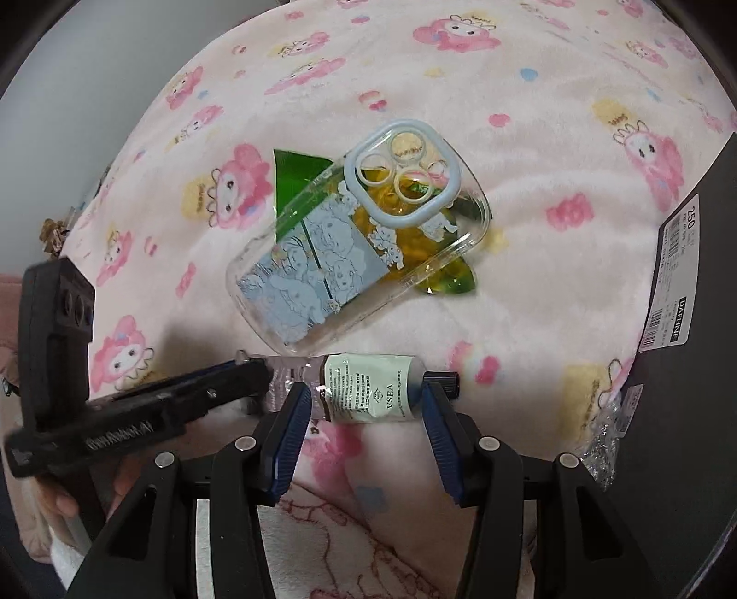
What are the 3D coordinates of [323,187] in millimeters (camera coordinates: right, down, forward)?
(-21, -65, 134)

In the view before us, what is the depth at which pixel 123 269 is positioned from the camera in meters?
0.243

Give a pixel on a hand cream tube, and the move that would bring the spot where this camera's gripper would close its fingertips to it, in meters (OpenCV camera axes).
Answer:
(369,387), offset (0.001, -0.002, 0.003)

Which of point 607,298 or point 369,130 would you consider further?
point 369,130

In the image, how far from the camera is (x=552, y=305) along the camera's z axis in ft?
0.404

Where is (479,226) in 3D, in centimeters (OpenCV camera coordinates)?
(6.5, -5.0, 14.4)

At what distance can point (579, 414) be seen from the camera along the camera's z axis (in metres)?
0.104

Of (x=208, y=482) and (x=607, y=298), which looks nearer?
(x=208, y=482)

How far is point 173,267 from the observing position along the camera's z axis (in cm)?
21.7

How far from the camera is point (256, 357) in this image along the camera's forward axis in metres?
0.170

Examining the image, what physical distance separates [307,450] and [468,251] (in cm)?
14.3

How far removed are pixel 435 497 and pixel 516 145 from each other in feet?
0.700

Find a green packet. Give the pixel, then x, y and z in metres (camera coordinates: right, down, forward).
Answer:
(295, 175), at (-0.044, -0.089, 0.163)

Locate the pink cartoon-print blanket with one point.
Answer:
[530, 92]

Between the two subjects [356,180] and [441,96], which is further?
[441,96]

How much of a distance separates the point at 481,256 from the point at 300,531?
0.168 meters

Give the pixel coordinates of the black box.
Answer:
[691, 346]

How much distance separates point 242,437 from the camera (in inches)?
3.03

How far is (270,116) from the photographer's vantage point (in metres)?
0.198

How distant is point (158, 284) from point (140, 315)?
0.038m

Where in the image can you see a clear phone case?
(355,244)

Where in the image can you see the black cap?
(442, 383)

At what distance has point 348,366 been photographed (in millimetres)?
139
